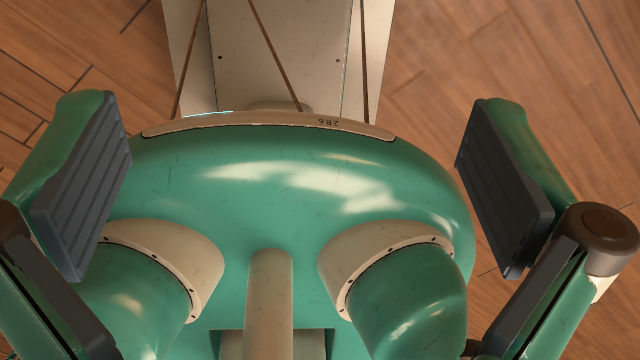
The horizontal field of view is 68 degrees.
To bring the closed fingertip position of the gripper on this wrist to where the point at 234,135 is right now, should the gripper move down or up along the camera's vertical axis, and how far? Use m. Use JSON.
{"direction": "up", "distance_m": 0.030}

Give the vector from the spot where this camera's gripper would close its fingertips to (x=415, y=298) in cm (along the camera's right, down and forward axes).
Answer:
(10.0, 13.2, 33.0)

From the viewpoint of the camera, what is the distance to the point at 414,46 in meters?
1.267

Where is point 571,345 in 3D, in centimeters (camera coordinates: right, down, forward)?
(132.3, 87.1, 248.3)

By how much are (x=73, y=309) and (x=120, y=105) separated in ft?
4.597

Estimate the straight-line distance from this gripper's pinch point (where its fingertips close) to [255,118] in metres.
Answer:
0.367

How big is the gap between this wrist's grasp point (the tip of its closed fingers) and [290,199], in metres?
0.365

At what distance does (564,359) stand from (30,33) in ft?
9.336

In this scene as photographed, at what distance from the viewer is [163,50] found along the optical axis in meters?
1.243

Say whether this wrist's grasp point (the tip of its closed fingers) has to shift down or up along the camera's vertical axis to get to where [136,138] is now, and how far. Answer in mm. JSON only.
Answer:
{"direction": "up", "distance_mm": 29}

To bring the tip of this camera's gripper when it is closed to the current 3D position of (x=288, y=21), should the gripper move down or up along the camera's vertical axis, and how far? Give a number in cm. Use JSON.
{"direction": "up", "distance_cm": 31.3}

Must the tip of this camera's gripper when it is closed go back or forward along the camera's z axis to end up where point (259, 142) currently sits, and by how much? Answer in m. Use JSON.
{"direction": "forward", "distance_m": 0.336}

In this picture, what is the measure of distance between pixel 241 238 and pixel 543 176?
0.455 m

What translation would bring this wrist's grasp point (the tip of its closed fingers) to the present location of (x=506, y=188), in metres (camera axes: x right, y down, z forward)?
(0.051, 0.017, -0.022)

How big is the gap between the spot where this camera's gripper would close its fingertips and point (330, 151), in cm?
34.2

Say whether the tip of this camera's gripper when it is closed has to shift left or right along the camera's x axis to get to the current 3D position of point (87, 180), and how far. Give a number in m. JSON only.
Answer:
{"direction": "left", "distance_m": 0.047}

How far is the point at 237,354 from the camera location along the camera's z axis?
25.96 inches

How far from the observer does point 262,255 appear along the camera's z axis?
0.541m

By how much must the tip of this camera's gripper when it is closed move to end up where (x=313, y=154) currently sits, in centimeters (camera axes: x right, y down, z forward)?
(0.0, -1.1, 33.9)

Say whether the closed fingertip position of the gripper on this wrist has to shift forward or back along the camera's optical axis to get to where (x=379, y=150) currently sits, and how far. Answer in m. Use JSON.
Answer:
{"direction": "forward", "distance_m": 0.360}
